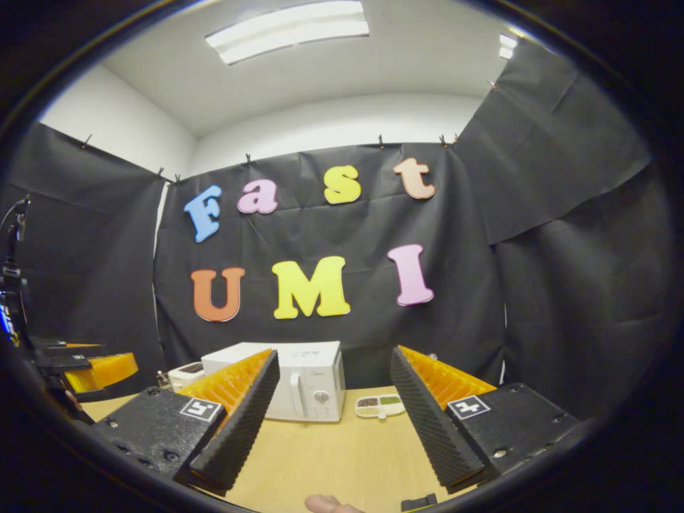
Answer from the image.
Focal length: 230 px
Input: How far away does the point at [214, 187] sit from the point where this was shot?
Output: 110.1 cm.
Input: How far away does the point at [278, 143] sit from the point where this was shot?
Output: 149.0 cm.
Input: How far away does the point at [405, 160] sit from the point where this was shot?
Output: 113.6 cm.
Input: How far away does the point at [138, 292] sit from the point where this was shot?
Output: 82.3 cm.
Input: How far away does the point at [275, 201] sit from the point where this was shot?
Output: 112.0 cm.
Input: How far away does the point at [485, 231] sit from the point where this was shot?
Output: 94.3 cm.
